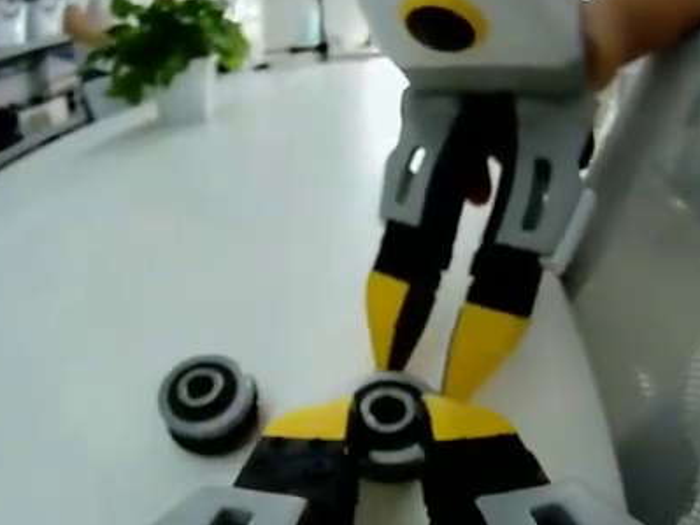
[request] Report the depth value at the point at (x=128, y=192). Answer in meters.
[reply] 0.381 m
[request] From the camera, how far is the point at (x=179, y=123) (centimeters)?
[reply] 69.0 cm
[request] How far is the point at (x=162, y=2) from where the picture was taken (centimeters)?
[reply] 55.4 cm
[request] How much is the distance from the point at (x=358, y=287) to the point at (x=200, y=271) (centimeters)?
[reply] 10.9 cm
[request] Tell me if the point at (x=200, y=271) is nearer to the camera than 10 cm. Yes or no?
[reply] no
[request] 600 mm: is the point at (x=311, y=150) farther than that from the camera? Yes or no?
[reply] no
